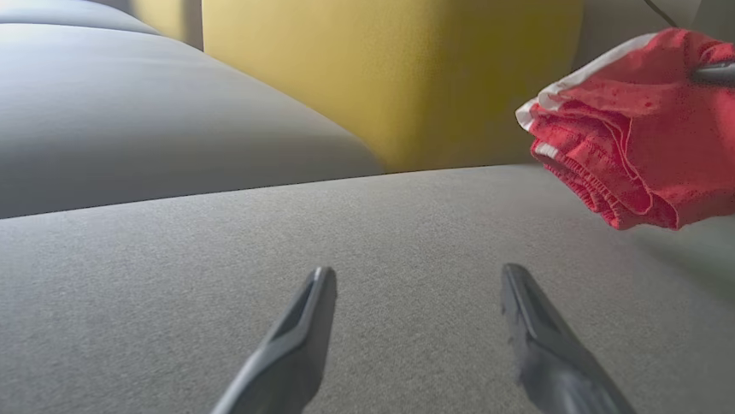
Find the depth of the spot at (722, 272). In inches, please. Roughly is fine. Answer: Estimated at 12 inches.
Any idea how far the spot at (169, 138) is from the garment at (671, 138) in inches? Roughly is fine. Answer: Estimated: 19 inches.
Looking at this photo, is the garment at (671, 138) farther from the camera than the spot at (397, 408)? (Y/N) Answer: Y
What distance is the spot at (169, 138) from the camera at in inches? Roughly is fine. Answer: The depth is 19 inches.
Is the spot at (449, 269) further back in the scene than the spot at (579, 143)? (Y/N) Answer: N
